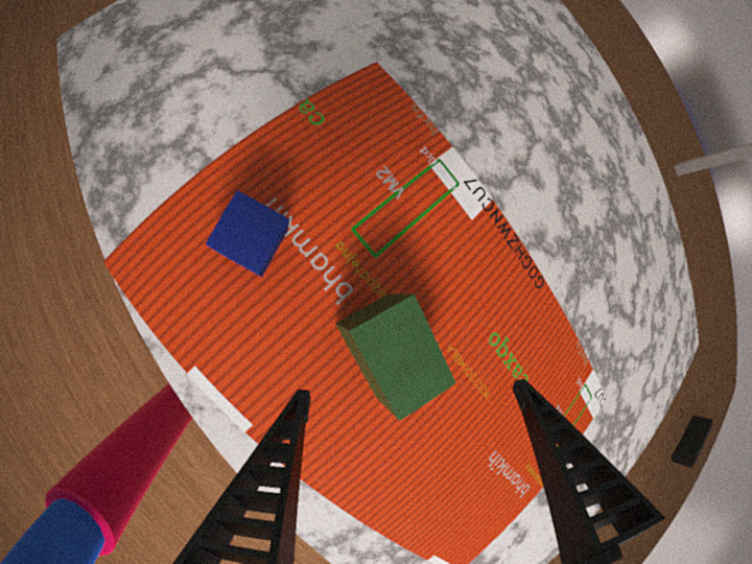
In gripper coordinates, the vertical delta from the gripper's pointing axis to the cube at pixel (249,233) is 4 centimetres up.
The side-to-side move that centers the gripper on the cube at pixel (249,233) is 10 centimetres left.
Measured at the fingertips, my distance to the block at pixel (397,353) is 8 centimetres.
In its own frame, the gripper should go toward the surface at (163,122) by 21 centimetres left and 12 centimetres up.
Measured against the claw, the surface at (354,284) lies left.
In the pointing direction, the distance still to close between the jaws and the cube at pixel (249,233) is 10 centimetres.
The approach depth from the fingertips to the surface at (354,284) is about 14 centimetres.
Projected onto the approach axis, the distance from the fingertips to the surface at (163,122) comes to 18 centimetres.
